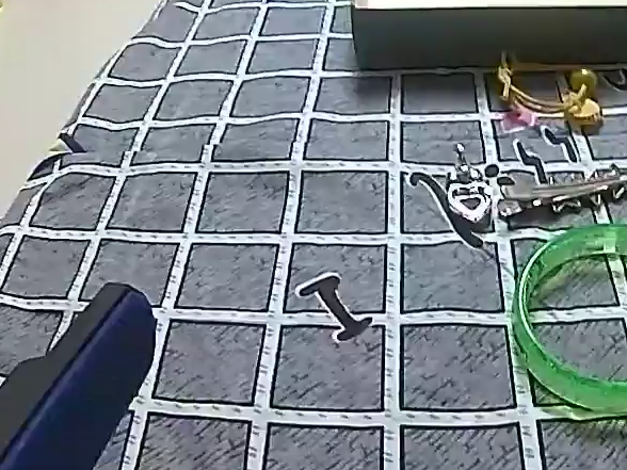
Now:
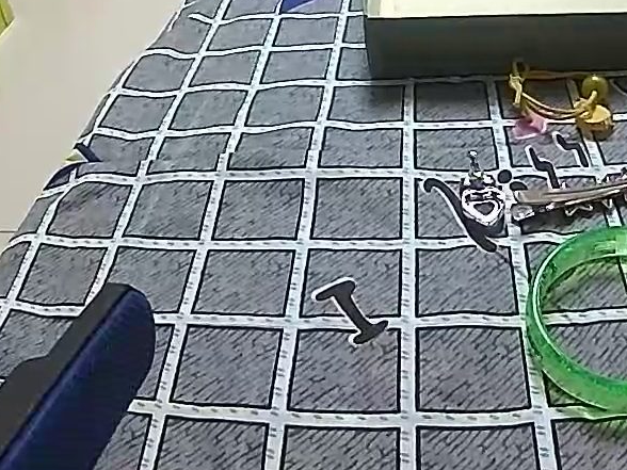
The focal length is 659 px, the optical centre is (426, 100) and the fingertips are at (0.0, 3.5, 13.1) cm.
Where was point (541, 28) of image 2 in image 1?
[530, 20]
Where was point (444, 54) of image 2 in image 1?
[431, 46]
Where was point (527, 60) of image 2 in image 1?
[515, 52]
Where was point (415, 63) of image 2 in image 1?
[402, 54]
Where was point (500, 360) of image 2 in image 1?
[485, 358]
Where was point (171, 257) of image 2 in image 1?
[154, 250]
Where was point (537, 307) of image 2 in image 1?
[523, 305]
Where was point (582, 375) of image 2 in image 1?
[568, 375]
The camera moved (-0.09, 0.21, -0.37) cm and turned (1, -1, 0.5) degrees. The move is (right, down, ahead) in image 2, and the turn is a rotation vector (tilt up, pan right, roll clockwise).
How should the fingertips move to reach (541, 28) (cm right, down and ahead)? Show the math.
In image 1: (530, 20)
Lens distortion: small
Without the rotation = (530, 20) rotated by (-1, 1, -0.5) degrees = (541, 30)
Disparity in y = 30 - 28 = 2 px, too small to triangulate
Depth: about 33.4 cm
Right of the camera = (x - centre x) * depth / focal length = (541 - 426) * 33.4 / 659 = 5.8 cm
Down from the camera = (y - centre y) * depth / focal length = (28 - 100) * 33.4 / 659 = -3.6 cm
From the fingertips = (right, down, depth) - fingertips = (5.8, -3.6, 33.4) - (0.0, 3.5, 13.1) = (5.8, -7.1, 20.3) cm
Between the fingers? no
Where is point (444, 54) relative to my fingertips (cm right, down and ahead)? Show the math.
In image 1: (431, 46)
Lens distortion: small
Without the rotation = (431, 46) rotated by (-1, 1, -0.5) degrees = (442, 57)
Disparity in y = 57 - 54 = 3 px, too small to triangulate
Depth: about 34.4 cm
Right of the camera = (x - centre x) * depth / focal length = (444 - 426) * 34.4 / 659 = 0.9 cm
Down from the camera = (y - centre y) * depth / focal length = (54 - 100) * 34.4 / 659 = -2.4 cm
From the fingertips = (right, down, depth) - fingertips = (0.9, -2.4, 34.4) - (0.0, 3.5, 13.1) = (0.9, -5.9, 21.3) cm
Between the fingers? no
